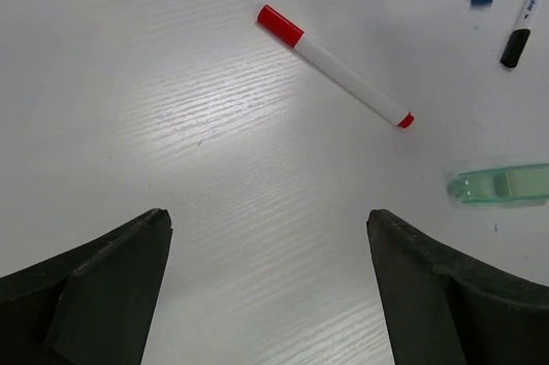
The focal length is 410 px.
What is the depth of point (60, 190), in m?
0.213
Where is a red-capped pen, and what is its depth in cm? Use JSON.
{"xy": [343, 73], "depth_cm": 27.0}
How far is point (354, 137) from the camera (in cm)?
26.4
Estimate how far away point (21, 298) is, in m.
0.069
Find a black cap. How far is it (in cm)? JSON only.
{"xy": [515, 48], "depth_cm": 30.7}
